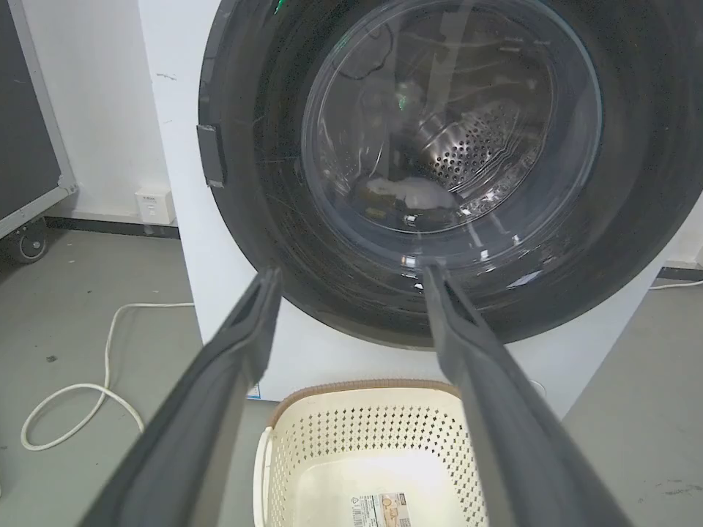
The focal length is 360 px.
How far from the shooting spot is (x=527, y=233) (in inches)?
16.33

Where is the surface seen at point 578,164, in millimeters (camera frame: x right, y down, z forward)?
(242, -106, 372)

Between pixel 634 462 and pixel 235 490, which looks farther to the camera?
pixel 634 462

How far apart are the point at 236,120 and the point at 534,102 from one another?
0.31m

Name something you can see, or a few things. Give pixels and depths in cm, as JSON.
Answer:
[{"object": "wall socket", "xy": [154, 205], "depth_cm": 104.1}]

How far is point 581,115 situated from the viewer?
35.2 centimetres

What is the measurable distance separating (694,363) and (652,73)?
83.0 centimetres

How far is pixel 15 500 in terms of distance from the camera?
1.651 ft

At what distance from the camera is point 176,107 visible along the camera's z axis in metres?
0.36

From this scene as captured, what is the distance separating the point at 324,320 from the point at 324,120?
0.24m

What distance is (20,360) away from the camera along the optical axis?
28.04 inches

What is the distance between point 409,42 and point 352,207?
19.0 cm

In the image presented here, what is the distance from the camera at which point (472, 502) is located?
1.613 feet

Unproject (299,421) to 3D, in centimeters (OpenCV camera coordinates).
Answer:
(-7.5, 22.7, 51.8)

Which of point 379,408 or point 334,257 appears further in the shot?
point 379,408

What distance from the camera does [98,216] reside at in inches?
43.20

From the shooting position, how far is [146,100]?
0.89 metres
